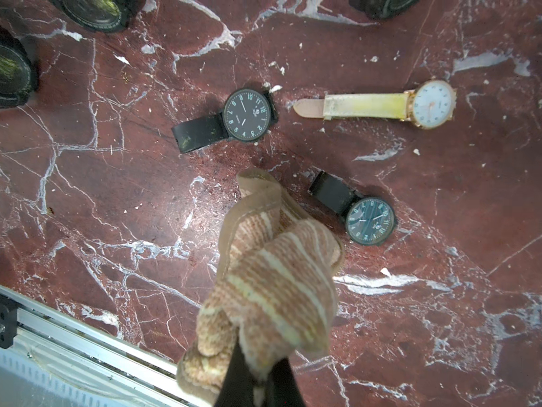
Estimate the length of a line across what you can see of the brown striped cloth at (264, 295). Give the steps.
Actual size: about 4.4 cm
Edge pixels: (216, 280), (333, 317)
Size in the image = sqrt((333 - 216)^2 + (317 - 280)^2) = 123 px
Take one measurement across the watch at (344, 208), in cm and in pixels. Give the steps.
Actual size: about 7.9 cm
Edge pixels: (309, 190), (391, 232)
Size in the image = sqrt((391 - 309)^2 + (232 - 190)^2) = 92 px
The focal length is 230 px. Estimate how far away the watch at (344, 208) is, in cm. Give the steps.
Distance = focal length * actual size / size in the image = 230 * 7.9 / 92 = 19.8 cm
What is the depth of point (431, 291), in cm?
20.5
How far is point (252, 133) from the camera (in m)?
0.191
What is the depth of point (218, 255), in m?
0.236
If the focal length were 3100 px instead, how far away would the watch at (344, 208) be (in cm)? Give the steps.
Distance = focal length * actual size / size in the image = 3100 * 7.9 / 92 = 266.2 cm
